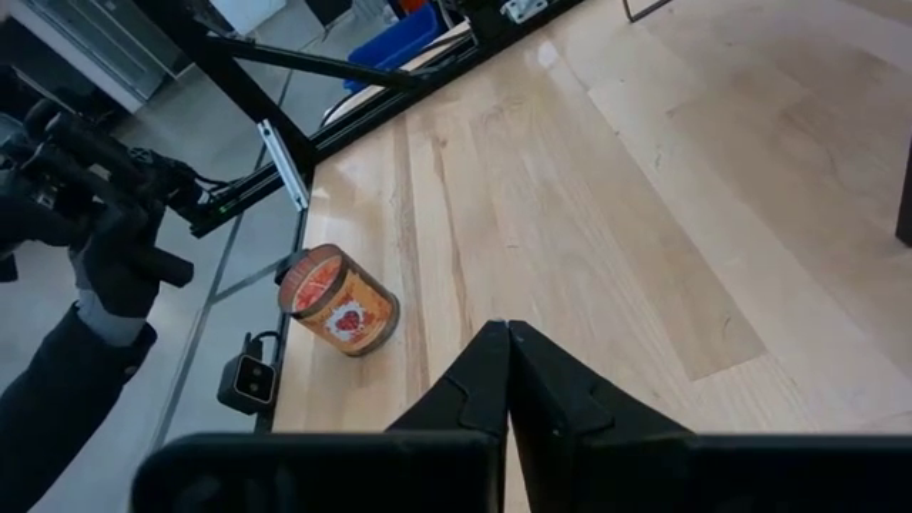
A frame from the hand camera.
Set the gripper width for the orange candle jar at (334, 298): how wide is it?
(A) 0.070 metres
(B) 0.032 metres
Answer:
A
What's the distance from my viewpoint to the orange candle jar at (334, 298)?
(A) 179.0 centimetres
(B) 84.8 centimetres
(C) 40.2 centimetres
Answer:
C
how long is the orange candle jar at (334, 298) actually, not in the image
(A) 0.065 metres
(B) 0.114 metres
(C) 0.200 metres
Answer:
B
